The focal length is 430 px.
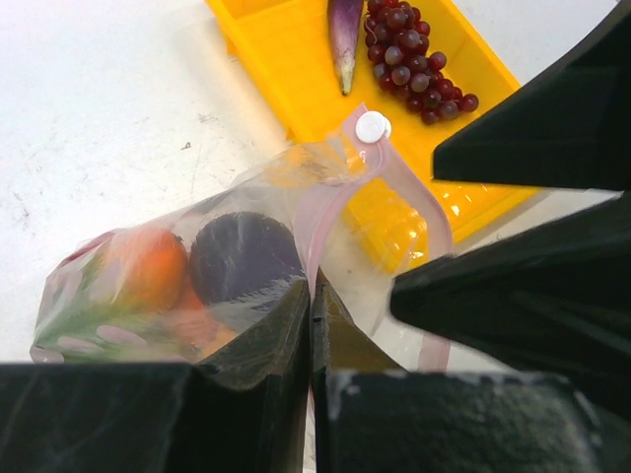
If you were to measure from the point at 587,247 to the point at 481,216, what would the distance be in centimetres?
33.5

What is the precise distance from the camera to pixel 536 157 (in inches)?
6.60

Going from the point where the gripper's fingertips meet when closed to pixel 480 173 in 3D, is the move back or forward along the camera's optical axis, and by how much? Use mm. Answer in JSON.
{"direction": "forward", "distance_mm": 31}

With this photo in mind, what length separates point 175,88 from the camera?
46.8 cm

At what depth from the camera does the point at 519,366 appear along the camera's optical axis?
0.11m

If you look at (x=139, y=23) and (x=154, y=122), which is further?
(x=139, y=23)

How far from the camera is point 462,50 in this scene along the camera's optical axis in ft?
1.59

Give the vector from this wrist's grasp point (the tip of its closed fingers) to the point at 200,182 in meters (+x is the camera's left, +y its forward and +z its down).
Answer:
(0.116, 0.287, -0.073)

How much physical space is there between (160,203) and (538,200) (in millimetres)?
411

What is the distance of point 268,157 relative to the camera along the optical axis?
0.45 m

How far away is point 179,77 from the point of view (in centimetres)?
47.4

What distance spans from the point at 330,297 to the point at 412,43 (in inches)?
15.61

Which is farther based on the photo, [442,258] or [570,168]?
[570,168]

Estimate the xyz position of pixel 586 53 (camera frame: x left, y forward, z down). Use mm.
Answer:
(-93, 143, -63)

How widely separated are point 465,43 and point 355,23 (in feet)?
0.42

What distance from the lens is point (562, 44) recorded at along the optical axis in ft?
1.85

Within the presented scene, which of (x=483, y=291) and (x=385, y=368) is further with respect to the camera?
(x=483, y=291)

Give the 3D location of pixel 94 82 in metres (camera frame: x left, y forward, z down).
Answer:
(0.234, 0.458, -0.164)

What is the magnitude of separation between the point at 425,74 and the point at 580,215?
401 mm

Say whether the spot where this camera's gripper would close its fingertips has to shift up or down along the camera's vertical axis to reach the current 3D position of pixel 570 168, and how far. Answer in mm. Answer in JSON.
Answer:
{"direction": "up", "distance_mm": 46}

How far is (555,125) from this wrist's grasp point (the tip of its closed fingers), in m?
0.11

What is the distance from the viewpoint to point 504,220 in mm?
464

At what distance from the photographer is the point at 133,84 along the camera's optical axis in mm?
463

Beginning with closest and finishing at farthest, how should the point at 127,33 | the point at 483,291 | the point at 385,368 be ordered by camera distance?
1. the point at 385,368
2. the point at 483,291
3. the point at 127,33

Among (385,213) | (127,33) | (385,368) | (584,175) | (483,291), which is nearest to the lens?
(385,368)

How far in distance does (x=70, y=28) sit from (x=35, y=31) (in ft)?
0.12

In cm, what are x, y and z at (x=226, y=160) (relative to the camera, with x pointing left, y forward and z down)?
(9.2, 44.7, -7.9)
